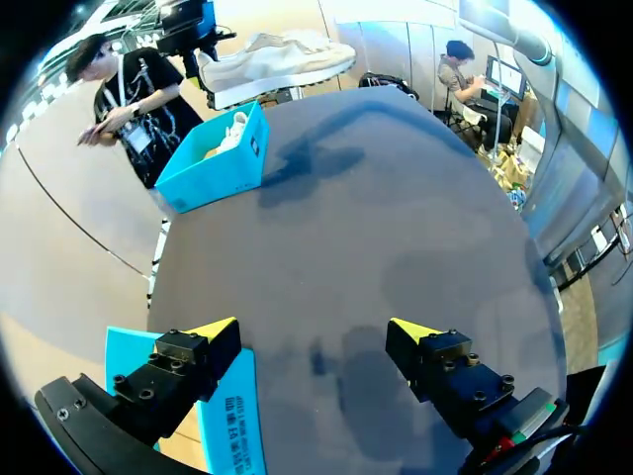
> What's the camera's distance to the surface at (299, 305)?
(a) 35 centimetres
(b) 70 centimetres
(a)
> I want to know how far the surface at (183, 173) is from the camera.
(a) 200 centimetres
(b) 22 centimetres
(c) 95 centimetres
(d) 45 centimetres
(d)
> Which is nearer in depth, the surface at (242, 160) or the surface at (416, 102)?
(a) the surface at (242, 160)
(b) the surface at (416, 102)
(a)
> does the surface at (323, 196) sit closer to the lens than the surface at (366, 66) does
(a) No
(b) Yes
(b)
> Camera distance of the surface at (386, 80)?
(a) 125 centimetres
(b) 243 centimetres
(a)
